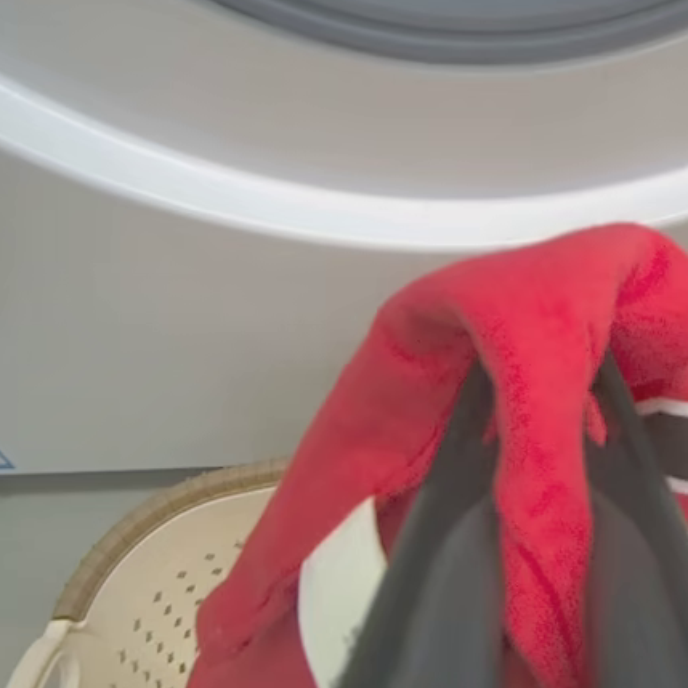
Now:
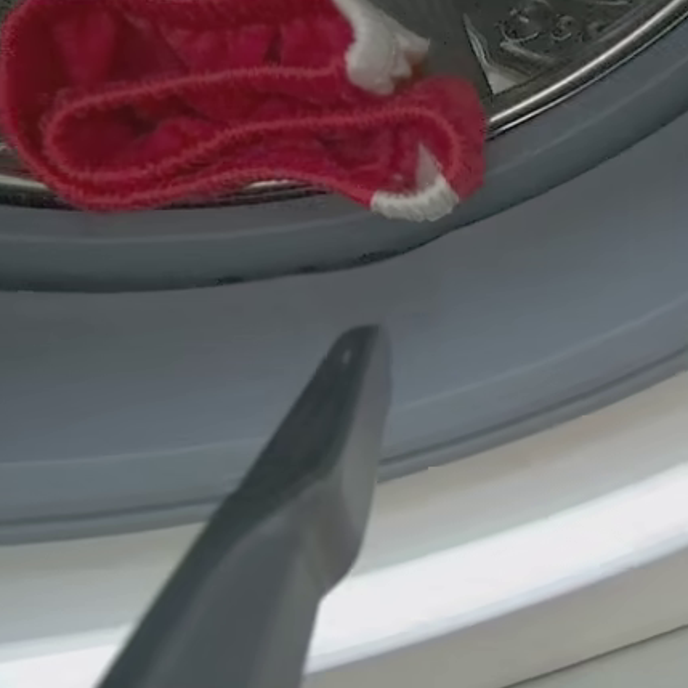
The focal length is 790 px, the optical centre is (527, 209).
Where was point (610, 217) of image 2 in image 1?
out of view
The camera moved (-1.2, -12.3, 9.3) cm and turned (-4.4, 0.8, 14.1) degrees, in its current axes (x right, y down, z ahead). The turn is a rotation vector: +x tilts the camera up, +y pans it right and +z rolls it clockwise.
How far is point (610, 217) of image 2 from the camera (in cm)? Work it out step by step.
In image 1: out of view, so can't triangulate
Depth ≈ 15.7 cm
